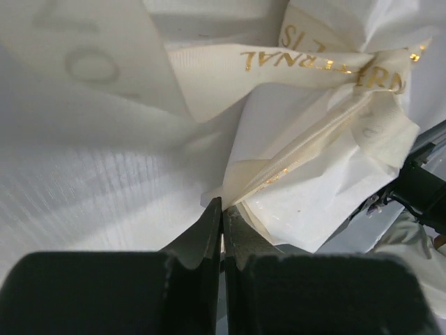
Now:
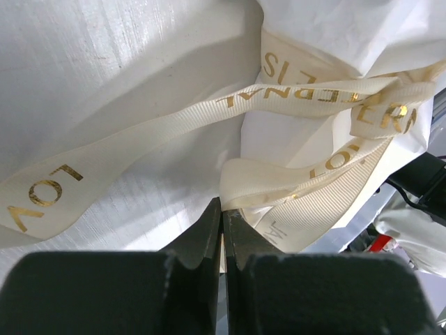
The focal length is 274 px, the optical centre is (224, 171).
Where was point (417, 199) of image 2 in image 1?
[421, 212]
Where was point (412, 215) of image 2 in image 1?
[408, 250]
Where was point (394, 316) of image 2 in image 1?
on the gripper
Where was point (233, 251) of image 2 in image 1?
on the gripper
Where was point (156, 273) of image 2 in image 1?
on the gripper
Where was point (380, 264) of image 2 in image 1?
on the gripper
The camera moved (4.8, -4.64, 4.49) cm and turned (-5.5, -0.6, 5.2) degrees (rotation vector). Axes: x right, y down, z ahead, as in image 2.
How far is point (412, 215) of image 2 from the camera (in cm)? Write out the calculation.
In image 1: (408, 250)
Lens distortion: small
Corrected for the turn = (408, 250) rotated by (5.5, 0.6, -5.2) degrees = (414, 206)
Disparity in y = 206 - 215 = -9 px, too small to triangulate
Depth by eye ~ 164.9 cm
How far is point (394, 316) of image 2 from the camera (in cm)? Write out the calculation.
In image 1: it moves with the camera, so can't triangulate
Depth by eye ~ 2.8 cm
